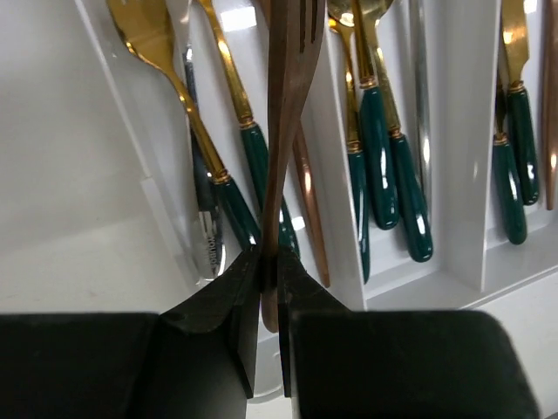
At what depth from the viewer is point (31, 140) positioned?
142 millimetres

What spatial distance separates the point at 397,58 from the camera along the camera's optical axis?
0.558 ft

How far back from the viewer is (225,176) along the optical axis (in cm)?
15.9

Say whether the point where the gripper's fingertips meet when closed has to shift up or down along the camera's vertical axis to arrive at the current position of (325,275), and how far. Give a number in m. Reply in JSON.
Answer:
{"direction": "down", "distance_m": 0.020}

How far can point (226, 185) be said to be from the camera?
160mm

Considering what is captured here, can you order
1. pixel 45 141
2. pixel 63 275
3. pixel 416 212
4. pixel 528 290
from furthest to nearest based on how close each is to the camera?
pixel 528 290 → pixel 416 212 → pixel 63 275 → pixel 45 141

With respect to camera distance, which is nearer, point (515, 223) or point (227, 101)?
point (227, 101)

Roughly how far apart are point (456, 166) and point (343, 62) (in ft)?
0.312

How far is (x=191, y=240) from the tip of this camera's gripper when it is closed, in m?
0.046

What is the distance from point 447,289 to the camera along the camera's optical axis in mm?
221

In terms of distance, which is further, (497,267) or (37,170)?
(497,267)

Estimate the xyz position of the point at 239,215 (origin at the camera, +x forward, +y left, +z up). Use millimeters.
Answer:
(167, 21, 0)

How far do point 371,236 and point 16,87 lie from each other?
7.39 inches

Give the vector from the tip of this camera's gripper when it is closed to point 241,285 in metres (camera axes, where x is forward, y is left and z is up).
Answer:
(-0.054, 0.005, -0.004)

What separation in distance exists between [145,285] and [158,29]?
12.3 cm

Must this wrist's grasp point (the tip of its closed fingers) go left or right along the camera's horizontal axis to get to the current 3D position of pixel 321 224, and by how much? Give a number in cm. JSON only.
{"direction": "right", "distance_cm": 2.8}

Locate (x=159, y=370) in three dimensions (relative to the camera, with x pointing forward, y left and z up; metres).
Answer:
(0.037, 0.013, -0.017)

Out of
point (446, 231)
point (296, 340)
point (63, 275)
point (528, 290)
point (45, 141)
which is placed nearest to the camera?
point (296, 340)

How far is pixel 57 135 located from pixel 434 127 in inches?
7.44

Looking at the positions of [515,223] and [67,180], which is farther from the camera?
[515,223]

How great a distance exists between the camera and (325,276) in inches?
8.07

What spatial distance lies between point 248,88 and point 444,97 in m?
0.109

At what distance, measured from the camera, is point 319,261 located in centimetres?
20.0

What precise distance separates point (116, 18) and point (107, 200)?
0.078 metres

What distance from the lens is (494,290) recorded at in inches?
8.37

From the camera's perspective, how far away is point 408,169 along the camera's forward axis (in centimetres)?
18.7

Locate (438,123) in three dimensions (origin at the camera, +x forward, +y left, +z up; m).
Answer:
(0.192, -0.089, 0.051)
